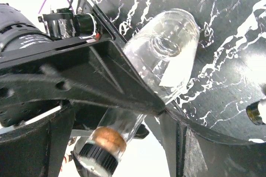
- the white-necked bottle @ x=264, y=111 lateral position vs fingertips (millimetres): right 164
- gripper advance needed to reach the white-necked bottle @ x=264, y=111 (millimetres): 12
